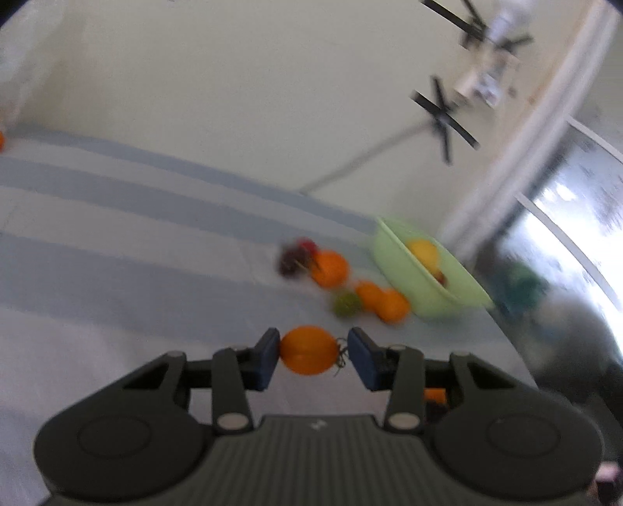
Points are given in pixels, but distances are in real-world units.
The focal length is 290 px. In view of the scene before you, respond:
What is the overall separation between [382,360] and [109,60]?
1.384 ft

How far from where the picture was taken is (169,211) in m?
0.24

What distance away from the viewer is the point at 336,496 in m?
0.04

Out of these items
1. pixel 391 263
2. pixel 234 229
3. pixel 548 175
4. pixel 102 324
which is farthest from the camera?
pixel 548 175

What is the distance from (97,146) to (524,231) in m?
0.85

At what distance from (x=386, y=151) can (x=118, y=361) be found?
1.653ft

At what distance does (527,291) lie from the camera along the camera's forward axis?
0.56 metres

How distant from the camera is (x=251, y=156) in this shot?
40.6cm

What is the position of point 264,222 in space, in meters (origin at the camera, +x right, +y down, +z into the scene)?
(-0.060, -0.051, 0.320)

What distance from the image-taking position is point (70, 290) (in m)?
0.13

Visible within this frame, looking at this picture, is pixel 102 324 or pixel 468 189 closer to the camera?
pixel 102 324

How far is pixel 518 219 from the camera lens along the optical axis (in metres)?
0.59

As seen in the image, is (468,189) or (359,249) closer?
(359,249)

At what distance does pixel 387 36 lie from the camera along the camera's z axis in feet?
1.07

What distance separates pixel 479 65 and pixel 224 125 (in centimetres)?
45.7

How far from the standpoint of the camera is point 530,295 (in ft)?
1.83

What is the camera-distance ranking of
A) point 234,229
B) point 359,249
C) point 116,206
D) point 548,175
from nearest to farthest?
point 116,206 < point 234,229 < point 359,249 < point 548,175

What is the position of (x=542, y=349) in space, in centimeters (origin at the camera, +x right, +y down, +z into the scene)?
(52.7, 19.4, 51.1)

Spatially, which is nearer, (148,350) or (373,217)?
(148,350)

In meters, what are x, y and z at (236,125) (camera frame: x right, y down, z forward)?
(-0.114, -0.200, 0.363)

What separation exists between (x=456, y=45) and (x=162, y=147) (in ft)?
1.69

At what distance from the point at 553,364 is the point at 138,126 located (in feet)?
2.98

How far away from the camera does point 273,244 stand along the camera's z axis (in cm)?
29.1
